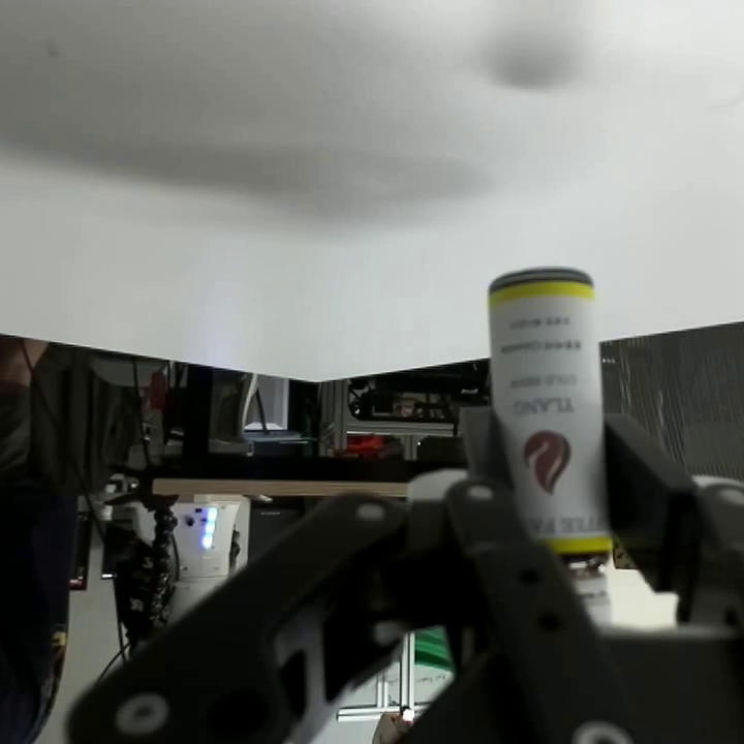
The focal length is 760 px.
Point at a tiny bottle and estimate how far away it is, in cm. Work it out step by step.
Position in the image: (548, 403)
Edge pixels: (504, 448), (602, 442)
Apparent span = √((602 - 504)² + (448 - 442)²) = 98 px
Real span ≈ 2.0 cm
Distance from the camera = focal length · real span / apparent span = 760 · 2.0 / 98 = 15.5 cm
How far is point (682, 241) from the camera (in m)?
0.234
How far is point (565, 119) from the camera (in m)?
0.159
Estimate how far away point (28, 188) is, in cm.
19.7
